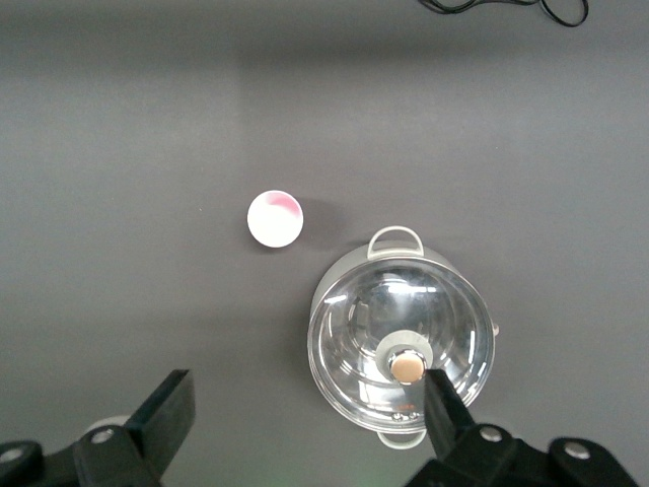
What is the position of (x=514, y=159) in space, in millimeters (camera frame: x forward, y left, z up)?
(594, -285, 130)

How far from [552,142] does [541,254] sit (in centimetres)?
17.1

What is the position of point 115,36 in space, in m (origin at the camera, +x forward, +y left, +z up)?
(0.586, 0.320, 0.315)

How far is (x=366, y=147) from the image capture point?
0.599 meters

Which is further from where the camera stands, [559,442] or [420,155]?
[420,155]

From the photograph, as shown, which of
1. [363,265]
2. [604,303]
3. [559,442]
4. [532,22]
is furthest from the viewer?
[604,303]

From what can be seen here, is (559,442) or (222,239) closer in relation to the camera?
(559,442)

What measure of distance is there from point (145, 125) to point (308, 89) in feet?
0.848

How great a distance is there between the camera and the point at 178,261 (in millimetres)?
633

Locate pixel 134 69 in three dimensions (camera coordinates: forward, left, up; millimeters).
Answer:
(592, 294, 267)

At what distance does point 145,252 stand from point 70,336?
202 mm

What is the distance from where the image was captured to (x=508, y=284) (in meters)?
0.622

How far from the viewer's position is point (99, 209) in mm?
625

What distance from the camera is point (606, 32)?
56.5 cm

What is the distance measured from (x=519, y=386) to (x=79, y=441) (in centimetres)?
68.9

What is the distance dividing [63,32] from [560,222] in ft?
2.667

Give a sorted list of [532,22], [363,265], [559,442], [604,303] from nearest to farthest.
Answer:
[559,442] → [363,265] → [532,22] → [604,303]

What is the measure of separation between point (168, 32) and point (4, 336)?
572 mm

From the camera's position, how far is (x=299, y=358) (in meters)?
0.652

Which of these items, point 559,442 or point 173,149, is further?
point 173,149

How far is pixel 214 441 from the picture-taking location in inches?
26.73

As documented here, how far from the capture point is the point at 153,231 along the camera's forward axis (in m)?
0.628

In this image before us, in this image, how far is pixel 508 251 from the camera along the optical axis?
0.614 meters
